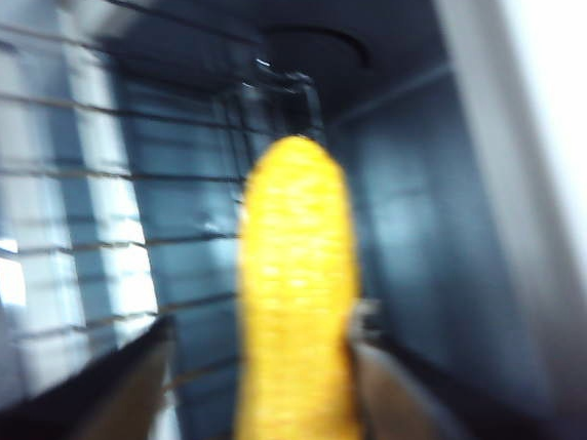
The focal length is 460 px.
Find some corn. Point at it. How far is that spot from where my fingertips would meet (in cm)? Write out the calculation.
Where the fingertips would meet: pixel (266, 327), depth: about 13.4 cm
Corn: pixel (298, 281), depth: about 13.4 cm
Ahead = object depth - fingertip depth = 13.4 - 13.4 = 0.0 cm
Right of the fingertips: about 0.9 cm
Down from the fingertips: about -1.3 cm
Straight-line distance = sqrt(ahead^2 + right^2 + down^2) = sqrt(0.0^2 + 0.9^2 + (-1.3)^2) = 1.6 cm
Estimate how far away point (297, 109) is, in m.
0.304
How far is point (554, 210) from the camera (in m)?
0.115
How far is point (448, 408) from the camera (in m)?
0.084
